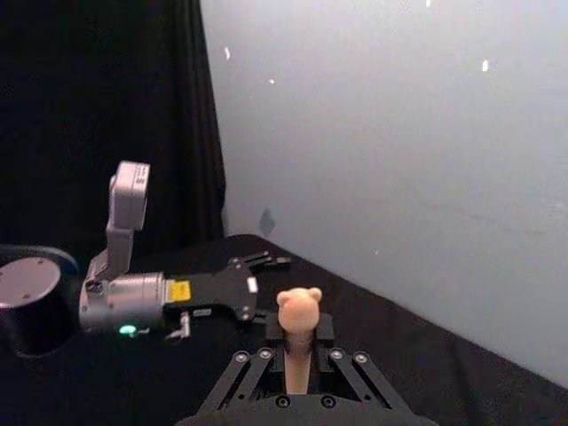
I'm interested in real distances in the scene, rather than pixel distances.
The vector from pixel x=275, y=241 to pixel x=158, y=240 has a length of 14.4 in.
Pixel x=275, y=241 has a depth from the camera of 33.6 in.
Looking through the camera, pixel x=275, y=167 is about 31.2 in away.
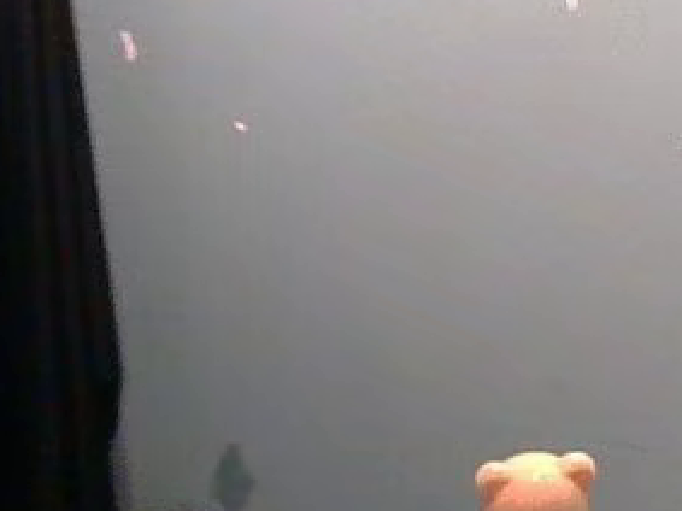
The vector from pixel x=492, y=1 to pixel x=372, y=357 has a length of 11.2 in.
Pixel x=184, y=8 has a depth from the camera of 34.5 in.
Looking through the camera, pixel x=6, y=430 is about 41.4 in away.
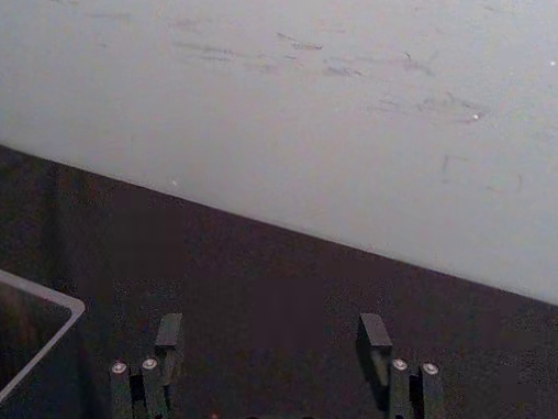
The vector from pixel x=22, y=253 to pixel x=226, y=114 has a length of 8.6 in.
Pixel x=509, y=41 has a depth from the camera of 13.0 in.
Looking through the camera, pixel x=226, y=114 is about 16.2 in away.
